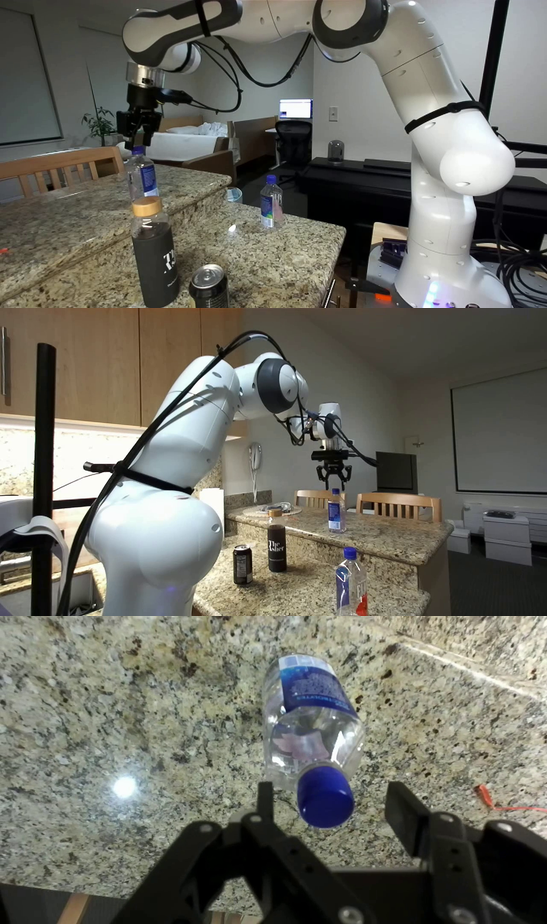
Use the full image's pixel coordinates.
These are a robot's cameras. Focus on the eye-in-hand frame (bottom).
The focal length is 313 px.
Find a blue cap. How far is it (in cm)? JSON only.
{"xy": [325, 797], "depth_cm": 16.3}
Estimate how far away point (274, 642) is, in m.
0.287
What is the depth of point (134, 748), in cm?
34.6
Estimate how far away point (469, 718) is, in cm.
34.4
